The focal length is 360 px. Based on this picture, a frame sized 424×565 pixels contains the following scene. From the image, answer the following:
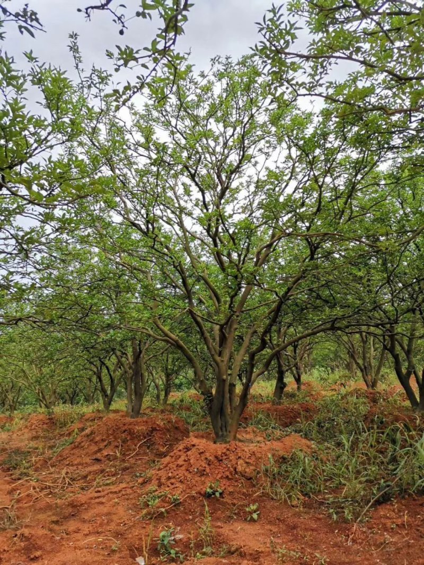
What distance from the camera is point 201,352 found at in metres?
10.4

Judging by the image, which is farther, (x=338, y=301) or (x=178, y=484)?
(x=338, y=301)

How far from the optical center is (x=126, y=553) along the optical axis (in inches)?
140

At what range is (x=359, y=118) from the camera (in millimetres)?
3850

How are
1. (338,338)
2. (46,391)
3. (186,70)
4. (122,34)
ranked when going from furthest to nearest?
(46,391) → (338,338) → (186,70) → (122,34)

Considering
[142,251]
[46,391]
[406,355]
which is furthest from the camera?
[46,391]

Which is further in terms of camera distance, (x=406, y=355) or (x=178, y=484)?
(x=406, y=355)

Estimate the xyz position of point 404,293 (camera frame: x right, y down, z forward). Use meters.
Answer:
(3.51, 0.19, 6.59)

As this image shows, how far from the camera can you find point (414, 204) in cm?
656

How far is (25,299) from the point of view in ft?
15.2

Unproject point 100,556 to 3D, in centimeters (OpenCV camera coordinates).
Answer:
(-108, 266, 350)

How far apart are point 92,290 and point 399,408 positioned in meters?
6.44

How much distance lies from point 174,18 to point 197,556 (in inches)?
164

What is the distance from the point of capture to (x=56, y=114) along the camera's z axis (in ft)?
11.3

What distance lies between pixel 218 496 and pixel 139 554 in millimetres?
1277

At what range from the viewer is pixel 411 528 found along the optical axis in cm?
335

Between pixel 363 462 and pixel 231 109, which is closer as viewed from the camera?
pixel 363 462

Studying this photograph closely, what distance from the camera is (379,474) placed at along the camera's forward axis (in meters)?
4.46

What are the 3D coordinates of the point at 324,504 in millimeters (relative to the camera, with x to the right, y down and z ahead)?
(1304, 2578, 4176)

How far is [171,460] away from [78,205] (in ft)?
12.8

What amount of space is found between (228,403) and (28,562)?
3.59 meters

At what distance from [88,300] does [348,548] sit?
4.49 meters

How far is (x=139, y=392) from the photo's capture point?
32.7ft
